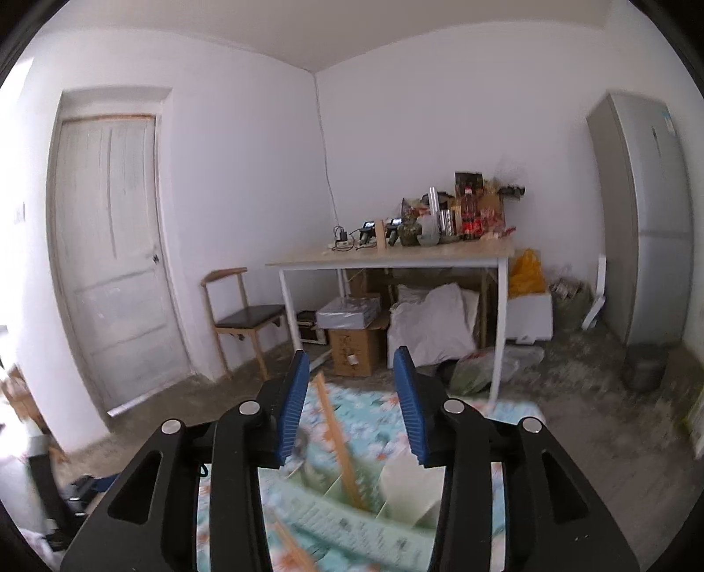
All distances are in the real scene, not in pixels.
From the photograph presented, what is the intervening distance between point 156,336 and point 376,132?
2.44 meters

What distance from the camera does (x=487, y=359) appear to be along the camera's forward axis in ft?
3.68

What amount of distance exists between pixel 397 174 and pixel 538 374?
187.3 centimetres

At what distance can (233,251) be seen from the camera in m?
1.76

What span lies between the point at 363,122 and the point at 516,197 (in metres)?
1.54

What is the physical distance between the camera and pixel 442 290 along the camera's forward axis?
1.52 metres

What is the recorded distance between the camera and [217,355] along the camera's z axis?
1.64 meters

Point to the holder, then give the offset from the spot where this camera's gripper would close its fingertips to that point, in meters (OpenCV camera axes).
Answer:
[343,524], offset (-0.006, 0.191, 0.062)

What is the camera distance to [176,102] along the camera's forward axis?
49.91 inches

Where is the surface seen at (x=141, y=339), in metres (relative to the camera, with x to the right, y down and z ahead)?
(-1.368, 0.317, 1.382)

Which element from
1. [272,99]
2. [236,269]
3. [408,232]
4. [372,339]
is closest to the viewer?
[408,232]

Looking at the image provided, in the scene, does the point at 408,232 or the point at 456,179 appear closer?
the point at 408,232

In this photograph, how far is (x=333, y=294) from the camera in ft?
8.57

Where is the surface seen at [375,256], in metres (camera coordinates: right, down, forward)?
(0.113, -0.148, 1.136)

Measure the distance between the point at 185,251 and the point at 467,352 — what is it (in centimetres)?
184.0

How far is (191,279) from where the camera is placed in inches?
60.14

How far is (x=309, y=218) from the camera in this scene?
2.38 m

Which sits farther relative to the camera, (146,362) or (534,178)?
(534,178)
